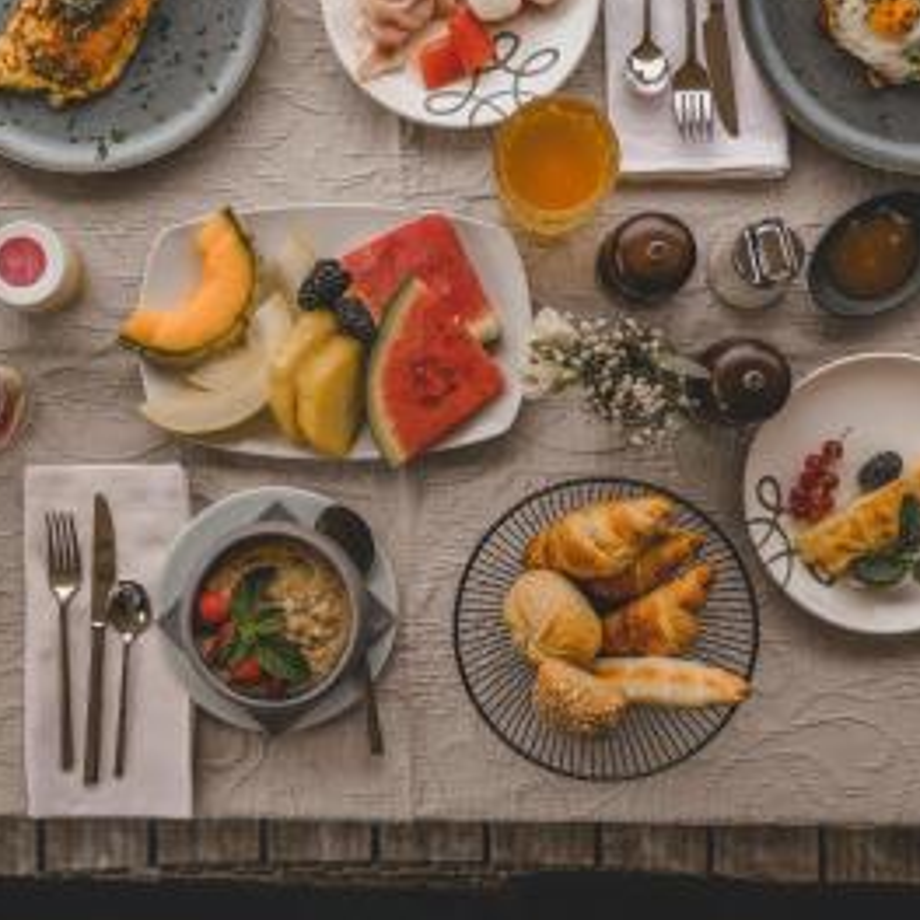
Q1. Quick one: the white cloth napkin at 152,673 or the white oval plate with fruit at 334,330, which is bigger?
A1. the white oval plate with fruit

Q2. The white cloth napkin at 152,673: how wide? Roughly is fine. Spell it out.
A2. eleven centimetres

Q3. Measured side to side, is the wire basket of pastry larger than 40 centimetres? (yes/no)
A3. no

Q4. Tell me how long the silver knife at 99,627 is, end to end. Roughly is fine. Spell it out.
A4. twenty-two centimetres

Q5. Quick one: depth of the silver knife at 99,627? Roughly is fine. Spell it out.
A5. one hundred fifty-three centimetres

